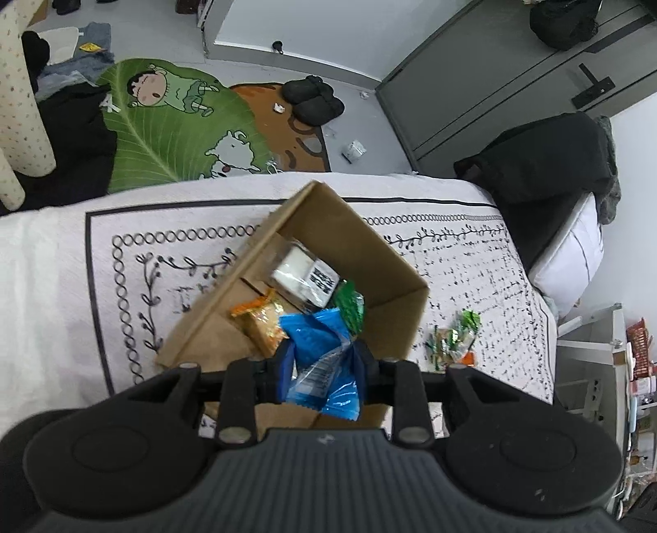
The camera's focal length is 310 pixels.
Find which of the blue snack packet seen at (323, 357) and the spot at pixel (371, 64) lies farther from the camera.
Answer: the spot at pixel (371, 64)
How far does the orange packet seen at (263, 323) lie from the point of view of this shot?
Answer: 26.3 cm
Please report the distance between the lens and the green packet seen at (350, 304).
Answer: 29.7 cm
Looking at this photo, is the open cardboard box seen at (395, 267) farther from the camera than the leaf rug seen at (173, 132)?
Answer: nope
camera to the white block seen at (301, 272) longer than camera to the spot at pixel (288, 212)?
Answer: yep
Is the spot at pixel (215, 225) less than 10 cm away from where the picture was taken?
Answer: nope
